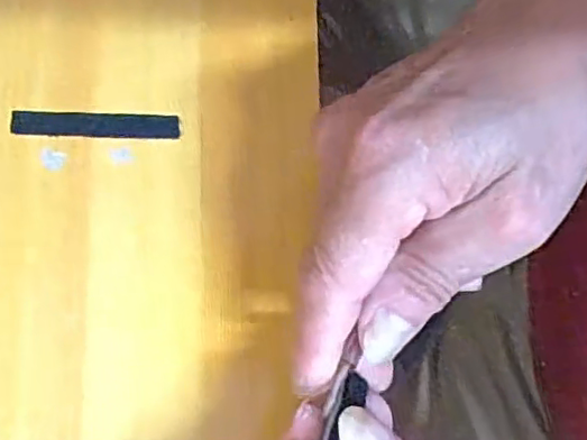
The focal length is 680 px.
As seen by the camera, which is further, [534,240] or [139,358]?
[139,358]

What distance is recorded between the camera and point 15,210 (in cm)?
27.3

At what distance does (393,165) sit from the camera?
18.9 centimetres

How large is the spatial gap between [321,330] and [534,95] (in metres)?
0.091

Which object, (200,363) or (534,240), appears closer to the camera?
(534,240)

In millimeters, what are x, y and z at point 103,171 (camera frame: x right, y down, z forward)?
(-80, -21, 280)

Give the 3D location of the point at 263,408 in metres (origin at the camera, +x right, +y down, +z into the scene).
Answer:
(-0.012, 0.075, 0.270)

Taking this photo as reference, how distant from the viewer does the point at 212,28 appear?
29.7 cm

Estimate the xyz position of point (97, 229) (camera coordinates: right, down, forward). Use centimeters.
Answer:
(-8.2, 0.4, 27.7)

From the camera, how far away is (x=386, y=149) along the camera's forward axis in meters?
0.189

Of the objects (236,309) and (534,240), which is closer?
(534,240)

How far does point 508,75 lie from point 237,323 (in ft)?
0.454

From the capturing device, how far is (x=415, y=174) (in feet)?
0.626

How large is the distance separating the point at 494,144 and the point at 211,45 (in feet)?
0.479

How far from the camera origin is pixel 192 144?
0.934ft

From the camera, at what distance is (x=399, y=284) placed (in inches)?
8.54

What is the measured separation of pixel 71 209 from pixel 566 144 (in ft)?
0.609

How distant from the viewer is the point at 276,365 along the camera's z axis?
274mm

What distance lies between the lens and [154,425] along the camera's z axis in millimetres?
264

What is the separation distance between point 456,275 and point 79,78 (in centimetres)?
17.9
